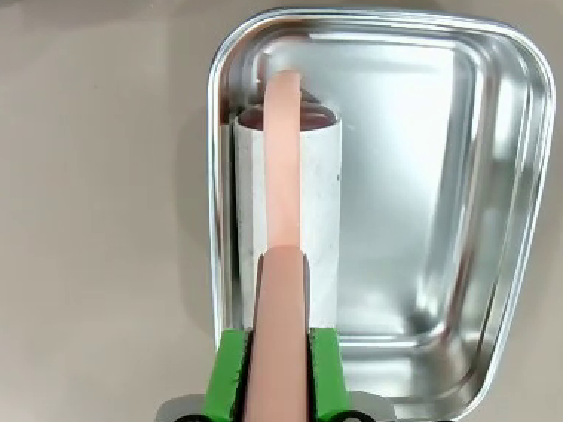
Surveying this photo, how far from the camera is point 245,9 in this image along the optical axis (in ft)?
0.745

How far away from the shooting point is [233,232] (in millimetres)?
217

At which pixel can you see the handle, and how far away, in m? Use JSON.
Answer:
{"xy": [281, 300], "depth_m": 0.152}

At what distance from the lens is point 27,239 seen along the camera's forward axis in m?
0.275

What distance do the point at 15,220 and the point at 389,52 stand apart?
8.33 inches

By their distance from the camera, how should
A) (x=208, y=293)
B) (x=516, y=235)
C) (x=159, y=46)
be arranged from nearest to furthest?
(x=516, y=235) → (x=159, y=46) → (x=208, y=293)

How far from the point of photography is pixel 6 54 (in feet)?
0.774

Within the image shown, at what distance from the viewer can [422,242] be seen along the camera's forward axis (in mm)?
266

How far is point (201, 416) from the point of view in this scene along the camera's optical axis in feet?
0.350

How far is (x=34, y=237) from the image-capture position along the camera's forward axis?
0.274 m

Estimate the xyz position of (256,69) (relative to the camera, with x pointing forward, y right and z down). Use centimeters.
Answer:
(23.0, -1.1, -6.2)

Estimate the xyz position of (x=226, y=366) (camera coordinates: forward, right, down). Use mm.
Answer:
(130, -14, 39)

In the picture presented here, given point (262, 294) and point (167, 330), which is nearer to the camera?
point (262, 294)

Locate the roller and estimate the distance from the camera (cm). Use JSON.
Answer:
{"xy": [287, 187], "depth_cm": 18.4}

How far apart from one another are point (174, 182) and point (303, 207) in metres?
0.080

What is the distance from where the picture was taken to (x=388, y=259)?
10.63 inches

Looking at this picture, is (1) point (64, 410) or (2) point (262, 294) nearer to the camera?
(2) point (262, 294)

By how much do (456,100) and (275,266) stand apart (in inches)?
5.03

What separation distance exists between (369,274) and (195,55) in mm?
138
